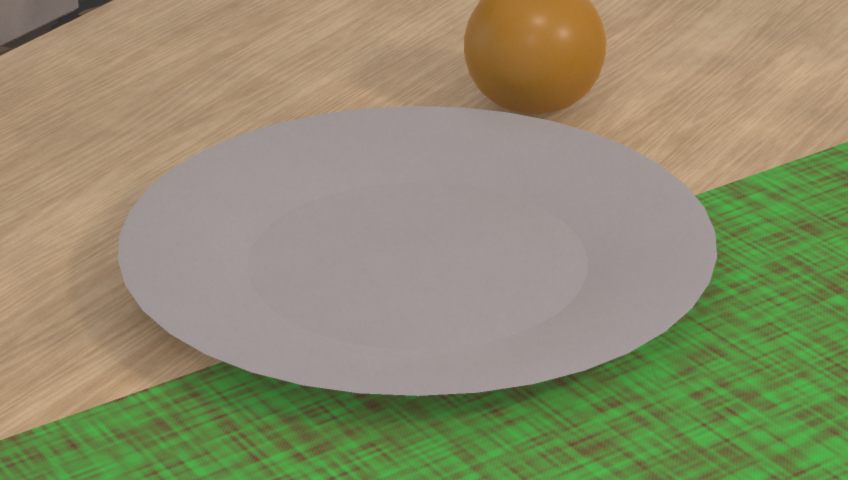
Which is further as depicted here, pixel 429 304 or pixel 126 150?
pixel 126 150

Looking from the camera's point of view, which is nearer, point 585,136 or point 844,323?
point 844,323

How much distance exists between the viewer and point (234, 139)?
96.0 centimetres

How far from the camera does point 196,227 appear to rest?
2.950ft

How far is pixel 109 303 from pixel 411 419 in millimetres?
151

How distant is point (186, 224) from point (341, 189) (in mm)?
80

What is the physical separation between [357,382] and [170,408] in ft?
0.239

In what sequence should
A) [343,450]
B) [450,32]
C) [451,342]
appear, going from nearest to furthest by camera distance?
[343,450] < [451,342] < [450,32]

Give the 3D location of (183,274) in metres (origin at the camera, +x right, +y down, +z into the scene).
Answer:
(-0.098, 0.014, 0.862)

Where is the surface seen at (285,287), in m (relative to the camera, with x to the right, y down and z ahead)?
(-0.057, 0.019, 0.869)

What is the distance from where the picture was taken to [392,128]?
3.204 ft

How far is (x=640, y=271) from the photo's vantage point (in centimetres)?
86.5

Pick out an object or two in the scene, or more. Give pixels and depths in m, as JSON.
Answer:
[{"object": "plate", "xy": [417, 250], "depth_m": 0.896}]

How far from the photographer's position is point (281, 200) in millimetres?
931

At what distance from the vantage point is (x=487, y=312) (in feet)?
2.791

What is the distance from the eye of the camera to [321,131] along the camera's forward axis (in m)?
0.972

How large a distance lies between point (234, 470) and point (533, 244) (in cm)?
19.7

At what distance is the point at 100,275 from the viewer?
887 mm
